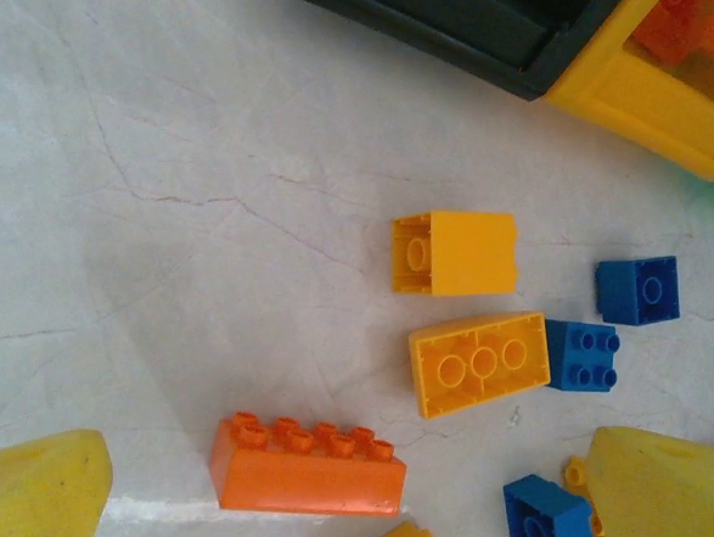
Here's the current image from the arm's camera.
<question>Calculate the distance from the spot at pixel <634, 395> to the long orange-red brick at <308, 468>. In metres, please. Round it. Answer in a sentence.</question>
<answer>In the real scene, the spot at pixel <634, 395> and the long orange-red brick at <308, 468> are separated by 0.20 m, point to point.</answer>
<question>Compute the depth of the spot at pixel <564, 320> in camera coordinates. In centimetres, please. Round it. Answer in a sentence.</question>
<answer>The estimated depth of the spot at pixel <564, 320> from the camera is 24 cm.</answer>
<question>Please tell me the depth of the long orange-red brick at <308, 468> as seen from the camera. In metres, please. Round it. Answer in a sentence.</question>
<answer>The long orange-red brick at <308, 468> lies at roughly 0.16 m from the camera.</answer>
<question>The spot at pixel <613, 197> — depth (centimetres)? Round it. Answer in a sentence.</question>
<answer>The distance between the lens and the spot at pixel <613, 197> is 26 cm.</answer>
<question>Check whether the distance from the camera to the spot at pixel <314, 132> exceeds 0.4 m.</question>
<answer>No.</answer>
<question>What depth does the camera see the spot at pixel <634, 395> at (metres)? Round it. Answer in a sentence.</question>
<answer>From the viewpoint of this photo, the spot at pixel <634, 395> is 0.26 m away.</answer>
